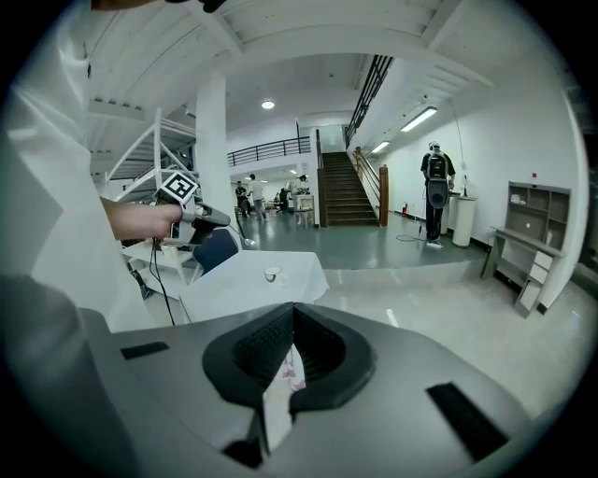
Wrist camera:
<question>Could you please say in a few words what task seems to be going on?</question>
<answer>Handling items with hand-held grippers</answer>
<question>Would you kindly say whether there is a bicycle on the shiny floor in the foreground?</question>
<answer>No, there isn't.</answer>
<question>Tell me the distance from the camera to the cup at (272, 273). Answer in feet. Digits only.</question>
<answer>2.0</answer>
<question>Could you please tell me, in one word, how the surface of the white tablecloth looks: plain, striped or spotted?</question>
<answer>Plain</answer>
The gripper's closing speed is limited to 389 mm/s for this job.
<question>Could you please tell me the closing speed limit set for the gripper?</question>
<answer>The gripper's closing speed is limited to 389 mm/s.</answer>
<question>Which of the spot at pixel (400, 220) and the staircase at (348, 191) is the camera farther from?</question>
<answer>staircase at (348, 191)</answer>
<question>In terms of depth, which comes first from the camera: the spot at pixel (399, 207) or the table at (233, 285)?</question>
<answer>table at (233, 285)</answer>
